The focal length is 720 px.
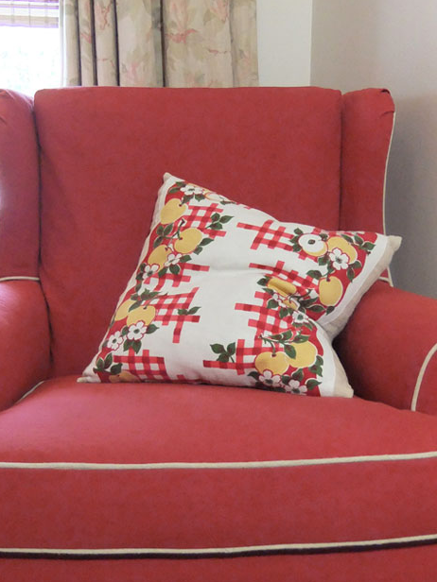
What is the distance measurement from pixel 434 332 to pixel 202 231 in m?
0.43

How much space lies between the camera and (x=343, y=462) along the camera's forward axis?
34.5 inches

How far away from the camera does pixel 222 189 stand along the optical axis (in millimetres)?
1519

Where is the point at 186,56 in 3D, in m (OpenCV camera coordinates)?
(-0.09, -0.62, 1.95)

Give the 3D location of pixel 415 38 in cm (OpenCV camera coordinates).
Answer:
(42, -54, 164)

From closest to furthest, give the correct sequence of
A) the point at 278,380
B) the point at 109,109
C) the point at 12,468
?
the point at 12,468 < the point at 278,380 < the point at 109,109

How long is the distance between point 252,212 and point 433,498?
60 cm

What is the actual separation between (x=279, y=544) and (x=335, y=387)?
0.32 m

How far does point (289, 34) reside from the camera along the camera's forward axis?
7.11ft

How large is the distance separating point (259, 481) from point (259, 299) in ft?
1.22

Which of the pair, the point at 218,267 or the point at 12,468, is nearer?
the point at 12,468

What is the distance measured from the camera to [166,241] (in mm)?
1288

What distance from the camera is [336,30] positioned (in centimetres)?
202

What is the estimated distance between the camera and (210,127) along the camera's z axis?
5.06 feet

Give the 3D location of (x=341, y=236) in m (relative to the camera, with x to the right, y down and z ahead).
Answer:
(0.21, -0.09, 1.29)

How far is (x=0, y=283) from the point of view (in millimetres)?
1398

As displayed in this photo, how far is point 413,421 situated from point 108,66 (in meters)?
1.31

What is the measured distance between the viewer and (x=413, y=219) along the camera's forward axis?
65.8 inches

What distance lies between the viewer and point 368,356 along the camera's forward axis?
3.88 ft

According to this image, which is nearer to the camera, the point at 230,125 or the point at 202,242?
the point at 202,242

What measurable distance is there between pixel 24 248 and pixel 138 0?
778 mm

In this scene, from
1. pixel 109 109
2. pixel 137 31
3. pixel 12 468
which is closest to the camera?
pixel 12 468

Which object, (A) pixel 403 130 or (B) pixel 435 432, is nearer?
(B) pixel 435 432
